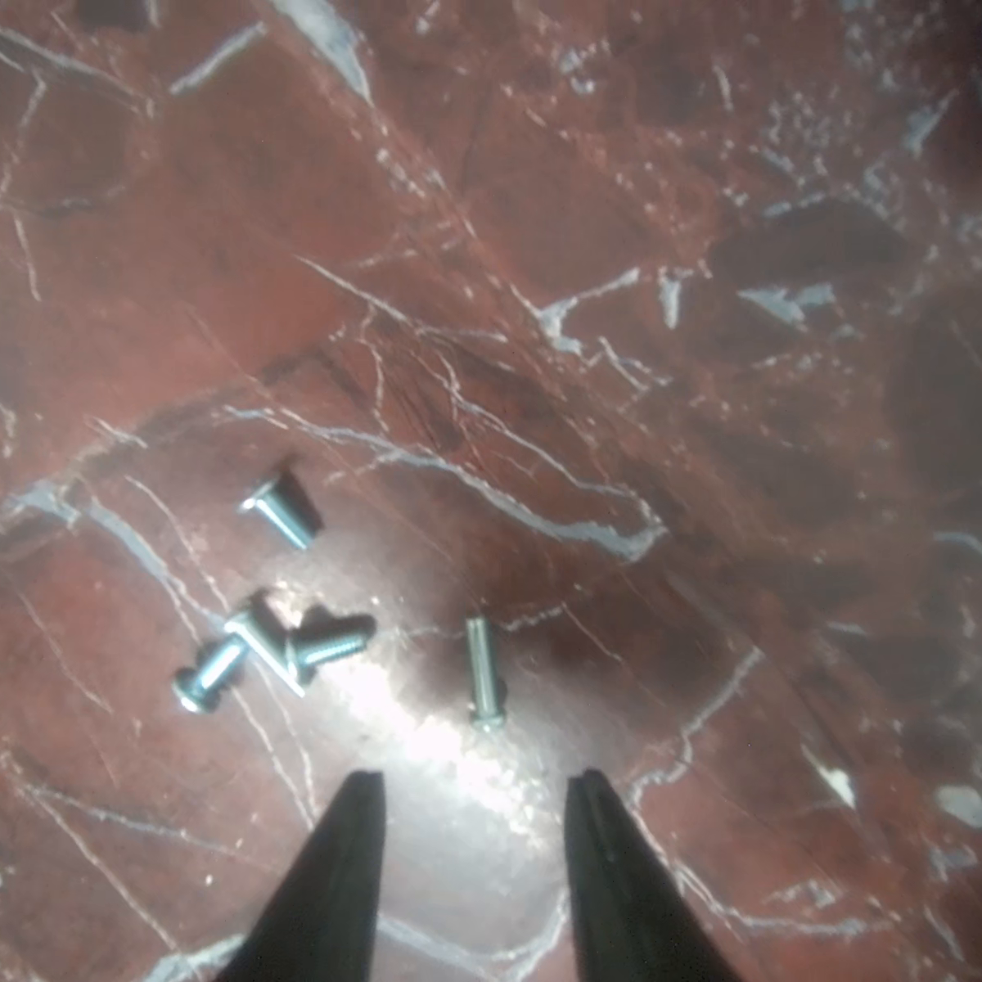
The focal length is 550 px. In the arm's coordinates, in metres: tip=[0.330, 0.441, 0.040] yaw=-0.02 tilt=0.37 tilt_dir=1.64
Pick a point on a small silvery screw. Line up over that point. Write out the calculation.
Small silvery screw: at (477, 628)
Where the gripper would land: (480, 721)
Error right in the picture ≈ 0.000 m
Error up in the picture ≈ 0.020 m
Picture right, in the arm's axes = (cos(yaw), sin(yaw)) = (cos(-0.02), sin(-0.02)) = (1.000, -0.020)
Picture up, in the arm's axes = (-sin(yaw), cos(yaw)) = (0.020, 1.000)
Move = error right * picture right + error up * picture up = 0.000 * (1.000, -0.020) + 0.020 * (0.020, 1.000) = (0.000, 0.020) m
Goal = tip + move = (0.330, 0.441) + (0.000, 0.020) = (0.330, 0.461) m
Length of the move = sqrt(0.000^2 + 0.020^2) = 0.02000 m
Lined up before the move (within 0.02 m)? 0.02000 >= 0.02, so no
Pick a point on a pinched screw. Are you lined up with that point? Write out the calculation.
Pinched screw: at (281, 506)
Where the gripper would land: (480, 721)
Error right in the picture ≈ -0.041 m
Error up in the picture ≈ 0.044 m
Picture right, in the arm's axes = (cos(yaw), sin(yaw)) = (cos(-0.02), sin(-0.02)) = (1.000, -0.020)
Picture up, in the arm's axes = (-sin(yaw), cos(yaw)) = (0.020, 1.000)
Move = error right * picture right + error up * picture up = -0.041 * (1.000, -0.020) + 0.044 * (0.020, 1.000) = (-0.040, 0.045) m
Goal = tip + move = (0.330, 0.441) + (-0.040, 0.045) = (0.290, 0.486) m
Length of the move = sqrt((-0.040)^2 + 0.045^2) = 0.060 m
Lined up (within 0.02 m)? 0.060 >= 0.02, so no
